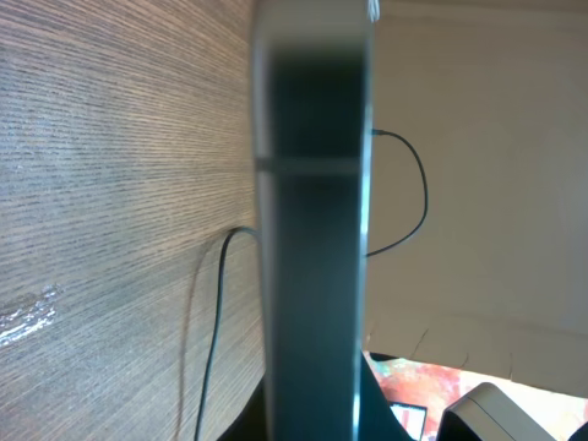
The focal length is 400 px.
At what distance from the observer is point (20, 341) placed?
162 mm

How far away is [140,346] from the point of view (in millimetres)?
240

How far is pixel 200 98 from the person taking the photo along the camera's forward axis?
25.6 centimetres

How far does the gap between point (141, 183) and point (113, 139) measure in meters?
0.031

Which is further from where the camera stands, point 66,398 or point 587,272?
point 587,272

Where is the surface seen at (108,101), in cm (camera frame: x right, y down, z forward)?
(-8.3, -5.4, 18.4)

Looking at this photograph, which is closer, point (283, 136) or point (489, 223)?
point (283, 136)

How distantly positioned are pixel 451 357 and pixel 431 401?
1456 millimetres

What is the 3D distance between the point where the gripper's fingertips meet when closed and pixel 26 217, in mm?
127

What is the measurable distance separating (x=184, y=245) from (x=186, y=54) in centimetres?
11.8

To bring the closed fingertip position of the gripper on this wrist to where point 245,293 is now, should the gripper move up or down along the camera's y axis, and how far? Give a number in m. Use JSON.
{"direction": "down", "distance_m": 0.037}

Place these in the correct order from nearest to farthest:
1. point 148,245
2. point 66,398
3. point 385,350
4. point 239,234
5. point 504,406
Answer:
point 504,406 → point 66,398 → point 148,245 → point 239,234 → point 385,350

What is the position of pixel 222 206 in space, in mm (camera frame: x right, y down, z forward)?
(-55, -11, 311)

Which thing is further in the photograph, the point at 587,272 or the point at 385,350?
the point at 385,350

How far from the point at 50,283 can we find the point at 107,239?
33 millimetres

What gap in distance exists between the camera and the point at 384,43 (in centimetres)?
78.8

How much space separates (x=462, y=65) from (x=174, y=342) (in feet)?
2.428

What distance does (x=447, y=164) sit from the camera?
0.789m

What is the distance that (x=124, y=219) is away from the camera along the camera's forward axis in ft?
0.683

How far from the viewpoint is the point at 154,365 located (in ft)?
0.849

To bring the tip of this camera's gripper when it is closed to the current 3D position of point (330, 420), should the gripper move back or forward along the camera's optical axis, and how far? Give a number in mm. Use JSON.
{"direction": "back", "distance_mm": 42}

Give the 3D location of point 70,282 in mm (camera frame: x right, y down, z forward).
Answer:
(-99, 27, 182)

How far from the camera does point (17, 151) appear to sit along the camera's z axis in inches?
5.83

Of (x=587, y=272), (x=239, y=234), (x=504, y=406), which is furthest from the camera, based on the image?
(x=587, y=272)

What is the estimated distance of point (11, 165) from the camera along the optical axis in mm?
147

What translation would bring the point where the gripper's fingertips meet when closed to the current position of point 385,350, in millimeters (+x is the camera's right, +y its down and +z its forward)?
(203, 264, 798)

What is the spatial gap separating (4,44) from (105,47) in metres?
0.046
